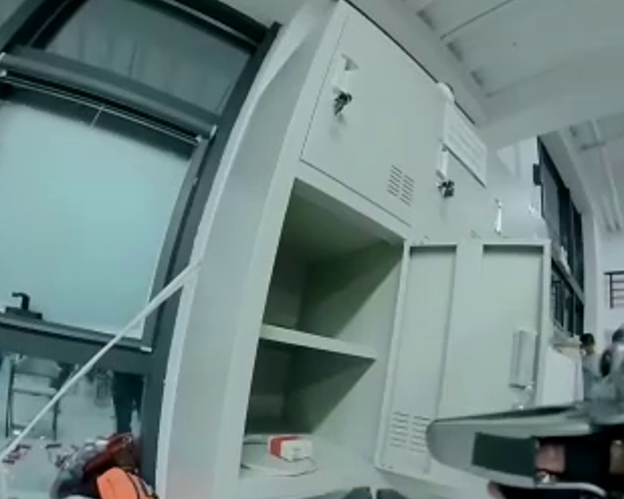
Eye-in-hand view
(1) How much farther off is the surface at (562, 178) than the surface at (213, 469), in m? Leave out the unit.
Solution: 4.13
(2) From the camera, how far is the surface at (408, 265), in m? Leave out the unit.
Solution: 0.55
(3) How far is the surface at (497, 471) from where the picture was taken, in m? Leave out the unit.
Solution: 0.10
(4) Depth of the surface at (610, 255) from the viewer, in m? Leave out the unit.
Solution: 4.78
